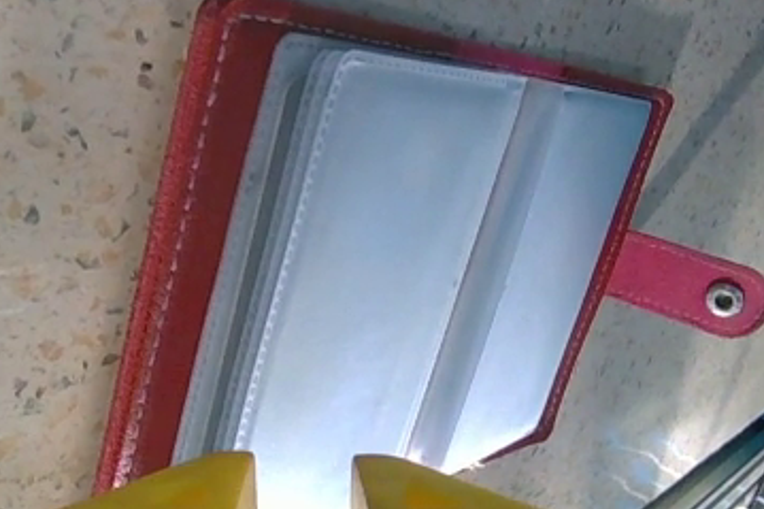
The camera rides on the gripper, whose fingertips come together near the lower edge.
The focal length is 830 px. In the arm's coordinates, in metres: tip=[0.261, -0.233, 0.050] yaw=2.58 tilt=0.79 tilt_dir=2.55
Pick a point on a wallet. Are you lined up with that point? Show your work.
Wallet: pixel (399, 258)
Going straight down, the gripper lands at: (124, 354)
Gap right in the image ≈ 0.050 m
Gap up in the image ≈ -0.003 m
Image right, in the arm's axes = (cos(yaw), sin(yaw)) = (cos(2.58), sin(2.58)) = (-0.846, 0.533)
Image up, in the arm's axes = (-sin(yaw), cos(yaw)) = (-0.533, -0.846)
Move = gap right × image right + gap up × image up = 0.050 × (-0.846, 0.533) + (-0.003) × (-0.533, -0.846) = (-0.041, 0.029) m
Target = tip + move = (0.261, -0.233) + (-0.041, 0.029) = (0.220, -0.204) m
Distance to move = √((-0.041)² + 0.029²) = 0.050 m
Lined up (within 0.02 m)? 0.050 ≥ 0.02, so no
